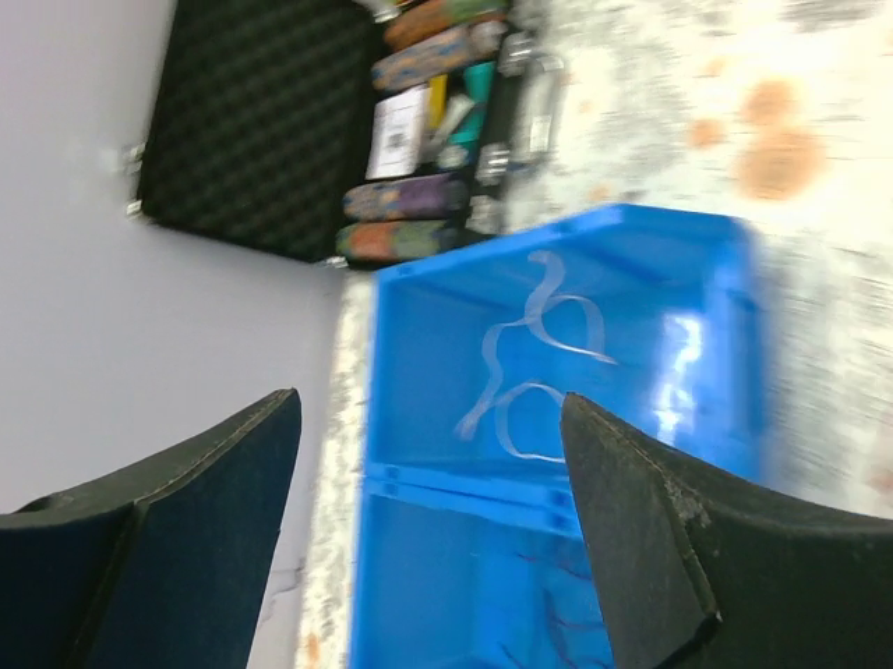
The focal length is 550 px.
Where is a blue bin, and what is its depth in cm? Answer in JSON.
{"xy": [667, 275], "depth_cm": 33.3}
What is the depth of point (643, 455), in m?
0.098
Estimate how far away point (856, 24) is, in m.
0.300
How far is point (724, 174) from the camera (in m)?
0.341
